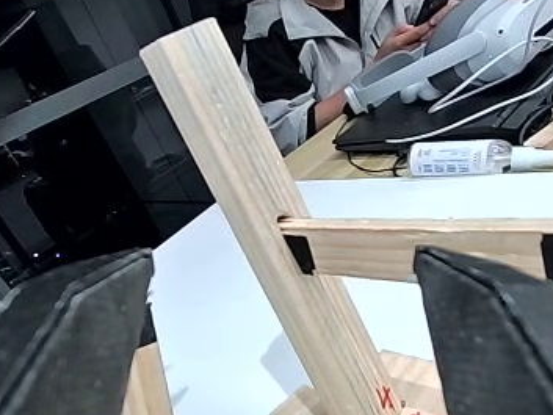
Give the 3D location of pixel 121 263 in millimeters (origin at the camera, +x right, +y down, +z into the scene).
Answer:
(-29, 11, 88)

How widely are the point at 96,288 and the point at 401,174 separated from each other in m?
0.516

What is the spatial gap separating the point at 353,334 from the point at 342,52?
932mm

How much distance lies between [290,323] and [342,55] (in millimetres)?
937

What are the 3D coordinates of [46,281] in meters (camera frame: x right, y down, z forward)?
(-0.037, 0.012, 0.076)

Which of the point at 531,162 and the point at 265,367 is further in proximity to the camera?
the point at 531,162

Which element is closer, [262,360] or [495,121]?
[262,360]

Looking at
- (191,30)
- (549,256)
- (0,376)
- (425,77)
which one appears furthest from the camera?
(425,77)

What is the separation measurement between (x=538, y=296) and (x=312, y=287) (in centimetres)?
15.4

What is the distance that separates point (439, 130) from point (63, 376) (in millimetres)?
561

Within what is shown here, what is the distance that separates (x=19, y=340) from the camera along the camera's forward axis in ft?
0.206

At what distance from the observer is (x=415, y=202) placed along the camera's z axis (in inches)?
18.76

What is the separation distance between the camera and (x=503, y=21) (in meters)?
0.572

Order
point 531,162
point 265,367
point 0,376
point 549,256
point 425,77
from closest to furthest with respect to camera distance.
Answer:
1. point 0,376
2. point 549,256
3. point 265,367
4. point 531,162
5. point 425,77

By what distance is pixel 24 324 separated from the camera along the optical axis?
0.215 feet

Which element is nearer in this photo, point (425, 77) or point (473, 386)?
point (473, 386)

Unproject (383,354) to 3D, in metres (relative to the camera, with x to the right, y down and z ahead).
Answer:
(0.064, 0.089, 0.281)

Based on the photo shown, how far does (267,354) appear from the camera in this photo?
0.356 m

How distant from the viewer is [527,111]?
0.532m

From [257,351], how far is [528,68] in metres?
0.517

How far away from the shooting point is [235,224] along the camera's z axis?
21.6 cm

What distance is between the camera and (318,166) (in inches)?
27.71

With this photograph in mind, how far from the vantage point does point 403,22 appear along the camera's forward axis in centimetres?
112.9
